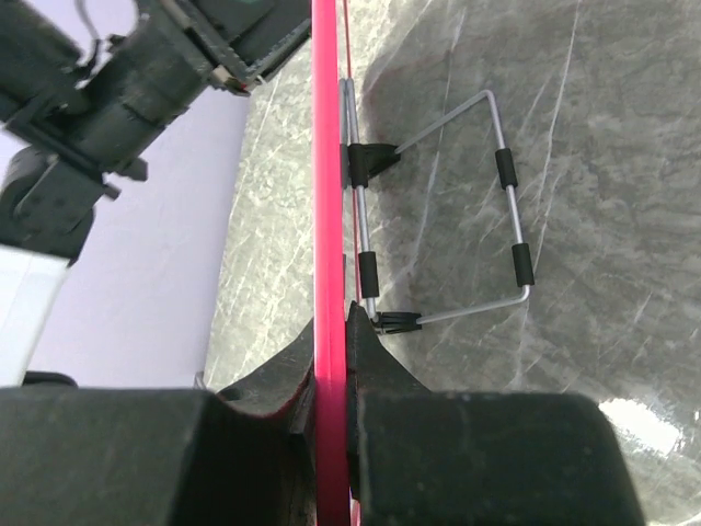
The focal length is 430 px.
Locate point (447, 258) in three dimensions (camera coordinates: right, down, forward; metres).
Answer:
(0.068, -0.002, 0.332)

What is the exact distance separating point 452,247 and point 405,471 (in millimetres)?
306

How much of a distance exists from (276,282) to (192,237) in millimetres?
270

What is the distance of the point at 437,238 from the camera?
341 millimetres

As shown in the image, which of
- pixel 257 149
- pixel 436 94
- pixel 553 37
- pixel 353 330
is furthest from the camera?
pixel 257 149

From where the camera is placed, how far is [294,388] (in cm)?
7.8

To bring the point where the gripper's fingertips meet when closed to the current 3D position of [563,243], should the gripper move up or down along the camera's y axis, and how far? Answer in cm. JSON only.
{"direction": "up", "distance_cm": 2.9}

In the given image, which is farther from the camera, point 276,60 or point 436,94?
point 436,94

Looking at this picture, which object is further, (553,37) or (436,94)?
(436,94)

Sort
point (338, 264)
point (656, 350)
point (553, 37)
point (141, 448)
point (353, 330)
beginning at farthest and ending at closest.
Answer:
point (553, 37), point (656, 350), point (353, 330), point (338, 264), point (141, 448)

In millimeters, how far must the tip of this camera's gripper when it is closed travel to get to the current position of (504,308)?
173

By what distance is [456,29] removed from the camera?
1.092 feet

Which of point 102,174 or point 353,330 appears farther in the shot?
point 102,174

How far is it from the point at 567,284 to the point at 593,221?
39mm

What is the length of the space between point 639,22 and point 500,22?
0.097m

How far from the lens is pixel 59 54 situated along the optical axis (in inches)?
10.53

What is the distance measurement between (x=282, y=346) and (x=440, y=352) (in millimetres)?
284

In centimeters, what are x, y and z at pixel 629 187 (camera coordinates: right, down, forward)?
(14.4, -3.9, 22.7)

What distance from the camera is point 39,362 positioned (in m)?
0.717

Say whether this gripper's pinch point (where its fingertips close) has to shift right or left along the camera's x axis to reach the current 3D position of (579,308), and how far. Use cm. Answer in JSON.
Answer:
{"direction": "right", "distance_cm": 13.2}

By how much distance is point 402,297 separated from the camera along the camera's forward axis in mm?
372

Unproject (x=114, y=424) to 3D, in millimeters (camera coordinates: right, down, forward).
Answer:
(-19, 12, 32)

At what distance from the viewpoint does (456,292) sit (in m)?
0.323

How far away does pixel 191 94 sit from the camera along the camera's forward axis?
11.90 inches

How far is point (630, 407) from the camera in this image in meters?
0.222

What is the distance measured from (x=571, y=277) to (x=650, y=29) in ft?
0.448

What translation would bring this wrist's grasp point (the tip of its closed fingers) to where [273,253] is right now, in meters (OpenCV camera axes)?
(-0.113, -0.029, 0.448)
